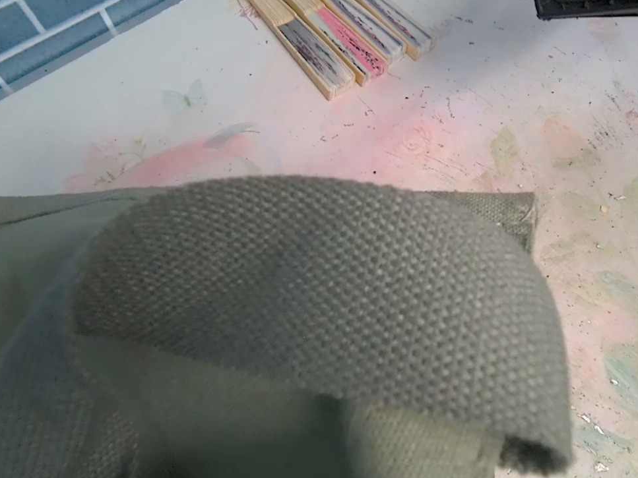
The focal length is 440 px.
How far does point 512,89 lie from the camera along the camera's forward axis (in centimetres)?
46.1

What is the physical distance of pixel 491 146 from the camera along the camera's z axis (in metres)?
0.434

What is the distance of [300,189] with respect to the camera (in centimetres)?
6.6

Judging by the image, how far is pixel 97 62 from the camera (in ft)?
1.715

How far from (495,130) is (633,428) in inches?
11.38

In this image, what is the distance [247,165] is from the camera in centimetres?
45.3

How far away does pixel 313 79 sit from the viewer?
48.6 cm

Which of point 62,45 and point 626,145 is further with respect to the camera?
point 62,45

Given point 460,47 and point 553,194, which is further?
point 460,47

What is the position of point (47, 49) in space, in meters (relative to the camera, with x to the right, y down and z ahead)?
(-0.269, -0.180, 0.536)

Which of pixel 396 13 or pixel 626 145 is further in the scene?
pixel 396 13

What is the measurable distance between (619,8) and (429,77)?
0.235 meters

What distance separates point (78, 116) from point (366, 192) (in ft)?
1.649

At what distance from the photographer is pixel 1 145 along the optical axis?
48.8cm

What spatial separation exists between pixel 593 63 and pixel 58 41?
0.574 metres

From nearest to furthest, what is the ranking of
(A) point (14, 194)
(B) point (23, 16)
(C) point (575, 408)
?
1. (C) point (575, 408)
2. (A) point (14, 194)
3. (B) point (23, 16)

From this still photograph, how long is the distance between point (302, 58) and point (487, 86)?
19.9cm

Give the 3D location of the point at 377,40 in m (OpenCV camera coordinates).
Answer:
(0.068, -0.199, 0.494)

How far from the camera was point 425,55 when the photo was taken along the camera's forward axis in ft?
1.619

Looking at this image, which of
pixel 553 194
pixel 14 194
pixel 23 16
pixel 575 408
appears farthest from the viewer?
pixel 23 16

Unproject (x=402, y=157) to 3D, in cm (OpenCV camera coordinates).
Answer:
(8.6, -7.4, 44.0)

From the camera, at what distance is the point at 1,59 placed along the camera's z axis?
1.698 feet

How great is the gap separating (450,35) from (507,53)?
0.220 feet
